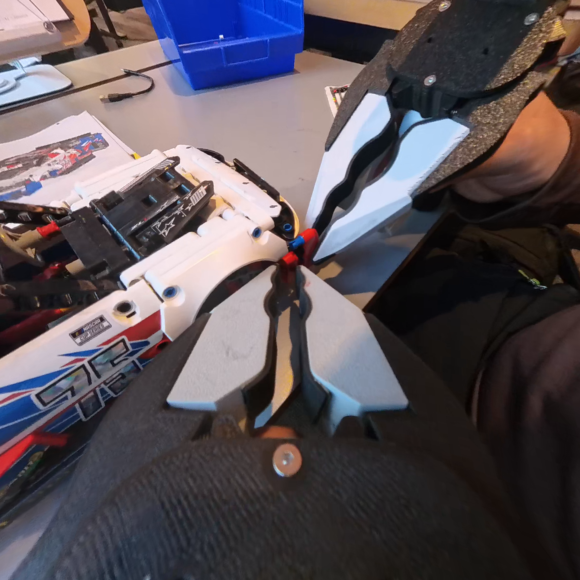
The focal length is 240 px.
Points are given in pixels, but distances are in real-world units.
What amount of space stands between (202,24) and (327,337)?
76.3 cm

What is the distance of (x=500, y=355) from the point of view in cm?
21.7

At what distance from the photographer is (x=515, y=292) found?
281mm

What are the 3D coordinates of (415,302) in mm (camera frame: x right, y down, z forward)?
(152, 15, 295)

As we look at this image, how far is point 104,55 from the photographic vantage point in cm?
51.1

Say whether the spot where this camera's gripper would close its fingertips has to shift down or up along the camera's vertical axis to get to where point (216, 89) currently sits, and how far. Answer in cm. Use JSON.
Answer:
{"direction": "up", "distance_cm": 31.5}

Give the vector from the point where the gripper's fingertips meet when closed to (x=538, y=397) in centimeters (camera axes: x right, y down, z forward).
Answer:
(17.0, 8.9, 1.4)

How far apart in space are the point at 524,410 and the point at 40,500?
29.0 centimetres

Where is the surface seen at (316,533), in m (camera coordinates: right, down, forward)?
(0.004, 0.041, 0.041)

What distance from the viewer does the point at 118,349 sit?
0.10m

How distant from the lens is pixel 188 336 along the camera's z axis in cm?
8.4

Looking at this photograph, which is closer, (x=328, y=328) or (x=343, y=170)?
(x=328, y=328)

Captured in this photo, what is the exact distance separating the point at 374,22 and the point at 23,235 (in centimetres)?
57.4

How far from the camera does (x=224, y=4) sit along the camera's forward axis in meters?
0.52

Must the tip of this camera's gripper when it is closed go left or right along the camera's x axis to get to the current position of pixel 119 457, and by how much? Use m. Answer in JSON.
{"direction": "left", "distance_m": 0.037}

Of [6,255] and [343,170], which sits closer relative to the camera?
[6,255]

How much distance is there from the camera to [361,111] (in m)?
0.15

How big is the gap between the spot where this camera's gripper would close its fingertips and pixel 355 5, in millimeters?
537

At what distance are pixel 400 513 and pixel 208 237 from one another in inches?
4.42

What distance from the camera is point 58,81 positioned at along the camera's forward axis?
1.386ft

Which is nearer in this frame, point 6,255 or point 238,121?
point 6,255

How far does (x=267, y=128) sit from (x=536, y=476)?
1.358 ft

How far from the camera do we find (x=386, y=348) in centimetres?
8.0

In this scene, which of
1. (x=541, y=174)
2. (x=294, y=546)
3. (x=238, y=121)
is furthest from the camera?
(x=238, y=121)

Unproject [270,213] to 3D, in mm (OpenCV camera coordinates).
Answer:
(-10, -40, 127)

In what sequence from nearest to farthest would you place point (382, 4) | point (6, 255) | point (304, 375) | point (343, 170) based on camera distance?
1. point (304, 375)
2. point (6, 255)
3. point (343, 170)
4. point (382, 4)
